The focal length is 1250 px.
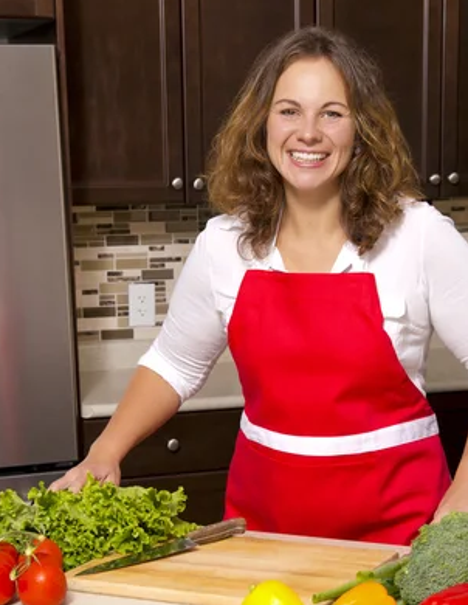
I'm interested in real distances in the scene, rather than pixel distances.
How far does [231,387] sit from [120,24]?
3.39ft

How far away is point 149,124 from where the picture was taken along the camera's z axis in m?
3.45

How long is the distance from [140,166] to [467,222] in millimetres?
1286

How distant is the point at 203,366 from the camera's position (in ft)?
8.15

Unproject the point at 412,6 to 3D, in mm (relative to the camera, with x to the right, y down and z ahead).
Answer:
(515, -849, 3638)

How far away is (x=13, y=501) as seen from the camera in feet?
6.13

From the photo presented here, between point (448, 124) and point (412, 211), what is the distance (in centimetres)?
144

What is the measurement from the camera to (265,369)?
238cm

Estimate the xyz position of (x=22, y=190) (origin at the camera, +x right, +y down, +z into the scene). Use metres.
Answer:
(-0.52, -0.28, 3.10)

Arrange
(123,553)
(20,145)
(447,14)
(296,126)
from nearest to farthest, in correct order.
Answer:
(123,553)
(296,126)
(20,145)
(447,14)

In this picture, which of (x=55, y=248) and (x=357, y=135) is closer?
(x=357, y=135)

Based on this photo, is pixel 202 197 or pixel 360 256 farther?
pixel 202 197

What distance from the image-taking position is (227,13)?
349 centimetres

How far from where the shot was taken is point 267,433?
2.40 meters

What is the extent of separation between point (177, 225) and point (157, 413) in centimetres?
158

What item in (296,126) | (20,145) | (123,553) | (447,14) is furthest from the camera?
(447,14)

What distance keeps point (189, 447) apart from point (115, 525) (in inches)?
57.8

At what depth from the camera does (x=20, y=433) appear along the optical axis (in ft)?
10.4

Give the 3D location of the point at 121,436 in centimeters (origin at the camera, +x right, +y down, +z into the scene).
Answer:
(-21, 25, 229)

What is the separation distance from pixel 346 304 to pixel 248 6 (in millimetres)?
1439

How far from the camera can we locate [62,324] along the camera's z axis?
318 cm

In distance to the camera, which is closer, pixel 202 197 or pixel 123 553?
pixel 123 553

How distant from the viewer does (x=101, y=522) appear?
1845 mm
